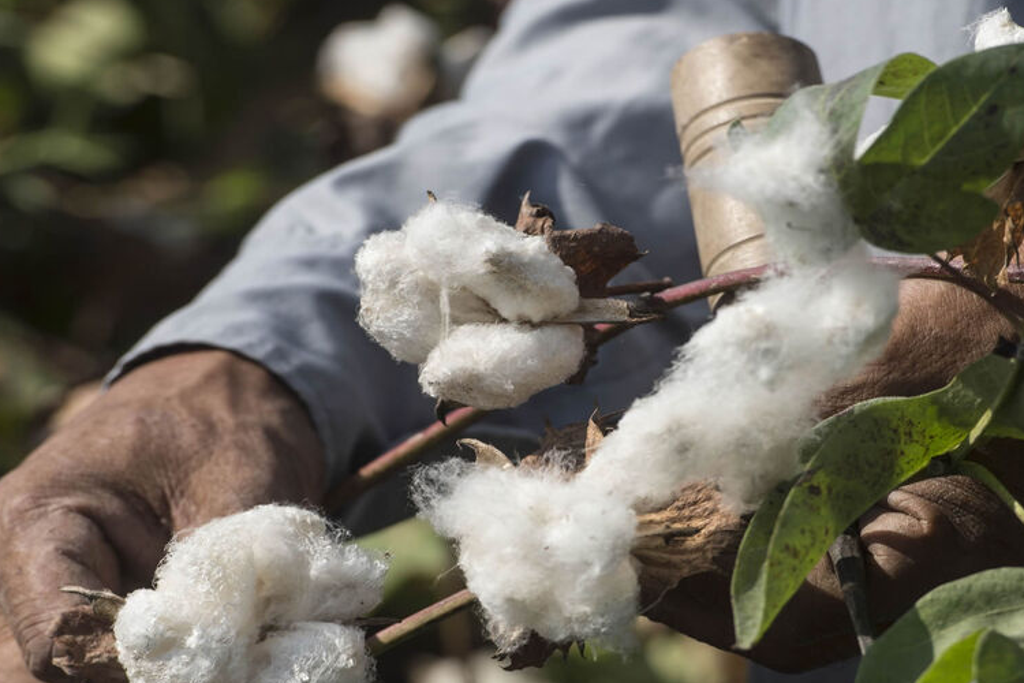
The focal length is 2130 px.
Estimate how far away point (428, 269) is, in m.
0.536
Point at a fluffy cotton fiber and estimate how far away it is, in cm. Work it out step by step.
Location: (686, 420)
Edge pixels: (492, 635), (854, 226)
Apparent size = sqrt((854 - 492)^2 + (635 - 226)^2) = 546 px
Real size: about 12.9 cm
Depth = focal length * real size / apparent size = 2130 * 12.9 / 546 = 50.3 cm
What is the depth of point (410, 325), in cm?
54.3
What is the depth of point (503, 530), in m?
0.511
